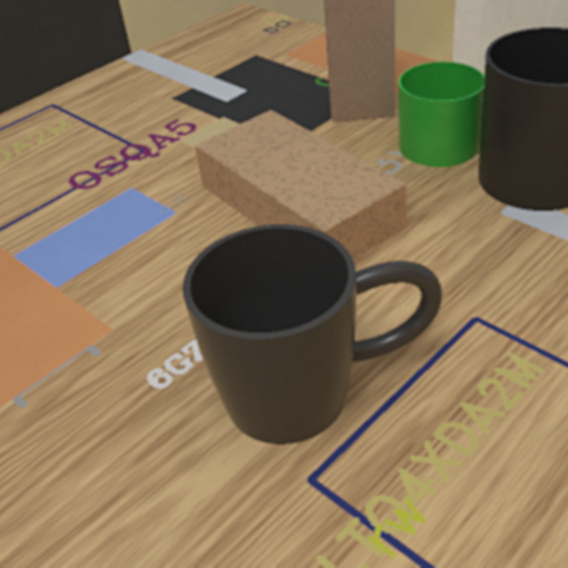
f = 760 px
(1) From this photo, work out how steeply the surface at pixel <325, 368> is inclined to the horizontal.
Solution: About 86 degrees.
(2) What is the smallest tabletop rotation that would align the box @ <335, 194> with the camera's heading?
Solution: About 34 degrees.
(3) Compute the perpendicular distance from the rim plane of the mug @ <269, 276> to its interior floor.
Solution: About 3 inches.
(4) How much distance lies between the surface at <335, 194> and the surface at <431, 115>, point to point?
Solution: About 4 inches.
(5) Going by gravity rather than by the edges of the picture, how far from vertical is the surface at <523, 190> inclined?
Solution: About 1 degree.
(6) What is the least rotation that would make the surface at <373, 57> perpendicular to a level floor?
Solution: About 0 degrees.
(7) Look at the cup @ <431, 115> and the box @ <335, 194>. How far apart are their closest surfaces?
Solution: About 2 inches.
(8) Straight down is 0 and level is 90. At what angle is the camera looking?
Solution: About 49 degrees.
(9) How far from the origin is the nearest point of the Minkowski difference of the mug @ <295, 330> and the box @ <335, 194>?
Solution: About 2 inches.
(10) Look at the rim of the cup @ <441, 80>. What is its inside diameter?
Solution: About 2 inches.
